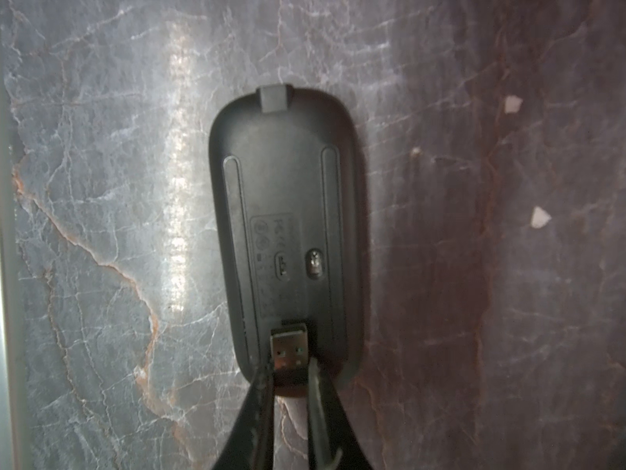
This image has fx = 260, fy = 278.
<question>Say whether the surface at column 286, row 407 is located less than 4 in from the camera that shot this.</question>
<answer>nope</answer>
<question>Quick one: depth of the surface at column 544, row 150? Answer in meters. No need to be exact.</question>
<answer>The camera is 0.12 m from the surface at column 544, row 150.</answer>
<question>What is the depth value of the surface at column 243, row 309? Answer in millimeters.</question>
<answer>Approximately 101 mm.</answer>
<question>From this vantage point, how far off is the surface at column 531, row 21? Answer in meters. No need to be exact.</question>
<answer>Looks like 0.12 m.</answer>
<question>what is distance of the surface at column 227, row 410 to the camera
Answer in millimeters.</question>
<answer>It's roughly 128 mm from the lens.</answer>
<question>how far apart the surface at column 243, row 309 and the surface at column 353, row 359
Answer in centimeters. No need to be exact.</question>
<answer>Around 5 cm.</answer>
